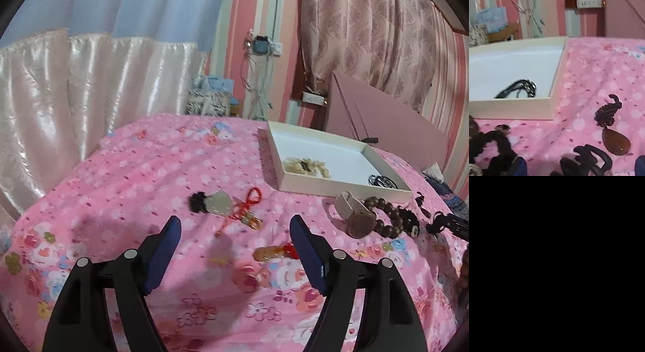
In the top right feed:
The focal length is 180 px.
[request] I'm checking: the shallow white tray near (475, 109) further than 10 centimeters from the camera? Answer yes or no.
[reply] Yes.
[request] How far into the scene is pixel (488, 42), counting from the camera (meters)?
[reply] Looks like 0.904 meters.
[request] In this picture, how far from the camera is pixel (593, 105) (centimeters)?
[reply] It's 23.2 centimeters away.
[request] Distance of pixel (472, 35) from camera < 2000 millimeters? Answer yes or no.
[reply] Yes.
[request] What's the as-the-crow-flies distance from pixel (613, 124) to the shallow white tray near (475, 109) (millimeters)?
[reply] approx 185 millimeters
